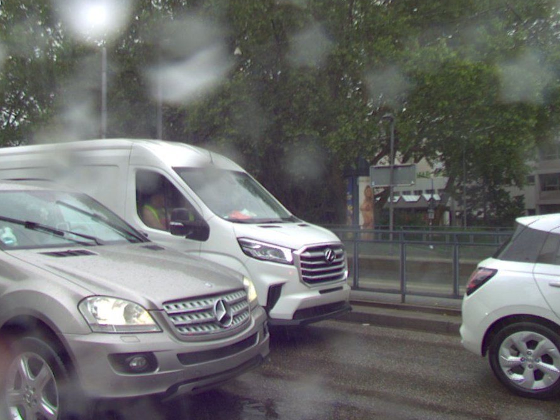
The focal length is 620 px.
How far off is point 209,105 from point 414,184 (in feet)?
54.2

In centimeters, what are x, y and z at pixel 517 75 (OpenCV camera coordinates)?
(1055, -595, 3073)

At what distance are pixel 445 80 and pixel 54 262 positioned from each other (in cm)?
2921

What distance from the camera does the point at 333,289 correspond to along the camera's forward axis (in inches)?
279

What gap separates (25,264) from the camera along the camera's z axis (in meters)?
3.75

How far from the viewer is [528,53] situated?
3258cm

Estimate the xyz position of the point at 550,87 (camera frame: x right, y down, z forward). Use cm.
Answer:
(1304, -590, 3357)

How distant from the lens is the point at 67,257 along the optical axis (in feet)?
13.0

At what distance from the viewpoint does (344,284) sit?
739cm

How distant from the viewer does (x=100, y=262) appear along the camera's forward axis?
392 cm

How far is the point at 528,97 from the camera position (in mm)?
31257

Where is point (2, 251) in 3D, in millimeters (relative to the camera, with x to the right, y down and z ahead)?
(-1866, 278, 3965)

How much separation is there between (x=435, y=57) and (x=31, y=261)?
30.1 metres

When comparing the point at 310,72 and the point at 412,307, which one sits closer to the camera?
the point at 412,307

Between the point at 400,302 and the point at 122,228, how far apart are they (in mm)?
4898

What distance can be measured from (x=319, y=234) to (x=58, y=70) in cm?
4095

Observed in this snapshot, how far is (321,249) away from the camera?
280 inches

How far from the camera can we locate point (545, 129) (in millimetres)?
35656

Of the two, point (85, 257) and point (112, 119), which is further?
point (112, 119)

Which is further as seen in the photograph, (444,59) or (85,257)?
(444,59)

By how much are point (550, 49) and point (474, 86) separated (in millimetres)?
6577

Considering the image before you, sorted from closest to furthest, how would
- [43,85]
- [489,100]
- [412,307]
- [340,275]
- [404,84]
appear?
[340,275] < [412,307] < [489,100] < [404,84] < [43,85]

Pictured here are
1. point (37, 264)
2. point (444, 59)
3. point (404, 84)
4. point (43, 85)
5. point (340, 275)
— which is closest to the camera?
point (37, 264)
